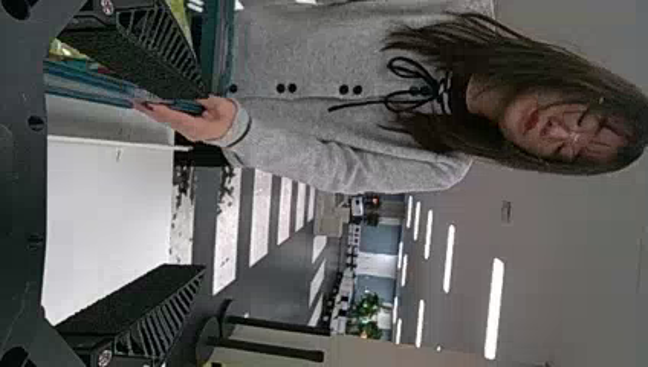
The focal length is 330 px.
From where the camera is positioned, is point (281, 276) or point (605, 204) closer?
point (605, 204)

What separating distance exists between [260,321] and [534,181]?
9.484 feet

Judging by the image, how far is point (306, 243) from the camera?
6.03 m

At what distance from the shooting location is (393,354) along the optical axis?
2.75 metres

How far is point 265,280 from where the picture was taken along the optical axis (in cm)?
378.5

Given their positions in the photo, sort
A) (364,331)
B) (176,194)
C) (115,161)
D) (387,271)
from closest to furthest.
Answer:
(115,161), (176,194), (364,331), (387,271)

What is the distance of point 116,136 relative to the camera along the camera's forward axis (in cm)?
49.9

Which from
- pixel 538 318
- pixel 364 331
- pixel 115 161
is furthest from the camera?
pixel 364 331

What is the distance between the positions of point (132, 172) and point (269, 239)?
11.084 feet

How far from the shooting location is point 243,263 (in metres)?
3.07

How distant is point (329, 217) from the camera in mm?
6930

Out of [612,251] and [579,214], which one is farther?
[579,214]

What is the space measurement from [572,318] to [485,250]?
2.01 metres

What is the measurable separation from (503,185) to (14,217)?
14.799ft

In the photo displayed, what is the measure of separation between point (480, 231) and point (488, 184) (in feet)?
2.29

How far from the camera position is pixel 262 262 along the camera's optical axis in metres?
3.61

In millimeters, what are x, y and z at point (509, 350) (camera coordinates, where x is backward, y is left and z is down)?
(-3457, -1952, 1782)

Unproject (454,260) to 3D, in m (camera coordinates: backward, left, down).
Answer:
(-5.897, -2.328, 1.408)

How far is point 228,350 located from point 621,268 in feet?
8.97

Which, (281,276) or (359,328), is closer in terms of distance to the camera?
(281,276)

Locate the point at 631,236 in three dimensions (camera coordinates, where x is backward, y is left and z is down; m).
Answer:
(-1.974, -1.848, 0.327)

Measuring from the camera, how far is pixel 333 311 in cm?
934.0

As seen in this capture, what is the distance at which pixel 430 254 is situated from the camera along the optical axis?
8.07 meters
